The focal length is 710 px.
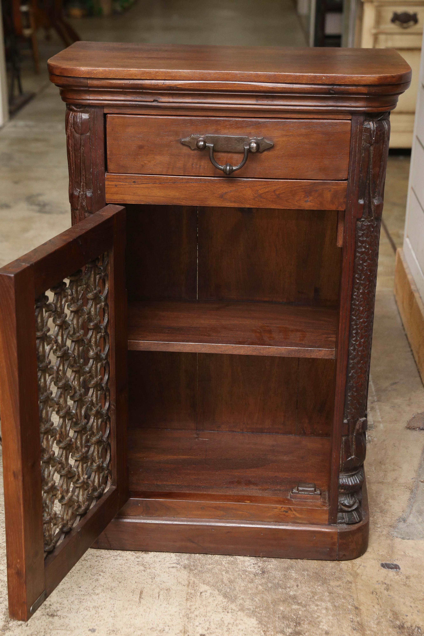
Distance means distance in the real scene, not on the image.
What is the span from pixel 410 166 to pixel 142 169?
2.06 m

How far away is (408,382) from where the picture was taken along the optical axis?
2.42 meters

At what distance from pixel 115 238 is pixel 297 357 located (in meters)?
0.70

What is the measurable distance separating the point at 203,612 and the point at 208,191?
869 millimetres

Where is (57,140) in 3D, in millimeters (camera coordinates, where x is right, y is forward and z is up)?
(-1163, 5312, 1333)

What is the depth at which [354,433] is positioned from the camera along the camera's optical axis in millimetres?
1555

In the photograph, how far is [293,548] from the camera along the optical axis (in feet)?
5.33

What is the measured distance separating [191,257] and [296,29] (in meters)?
9.29

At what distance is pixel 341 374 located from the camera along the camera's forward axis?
1.51 m

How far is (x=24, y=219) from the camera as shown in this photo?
3797mm

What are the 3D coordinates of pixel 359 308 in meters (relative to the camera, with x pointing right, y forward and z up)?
(0.31, 1.47, 0.02)

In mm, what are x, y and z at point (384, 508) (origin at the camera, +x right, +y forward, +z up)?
(444, 1814, -487)

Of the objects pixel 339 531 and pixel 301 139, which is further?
pixel 339 531

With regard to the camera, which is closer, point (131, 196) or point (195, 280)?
point (131, 196)

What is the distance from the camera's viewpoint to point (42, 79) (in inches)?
290

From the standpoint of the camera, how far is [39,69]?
766cm

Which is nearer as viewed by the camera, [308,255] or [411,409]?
[308,255]

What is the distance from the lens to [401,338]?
2.72 m

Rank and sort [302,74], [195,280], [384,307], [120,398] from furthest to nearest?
[384,307] → [195,280] → [120,398] → [302,74]

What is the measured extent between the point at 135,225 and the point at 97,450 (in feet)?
1.98

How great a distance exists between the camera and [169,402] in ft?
6.40

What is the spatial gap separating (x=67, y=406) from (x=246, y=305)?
61cm

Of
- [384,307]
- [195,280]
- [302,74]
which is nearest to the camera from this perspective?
[302,74]
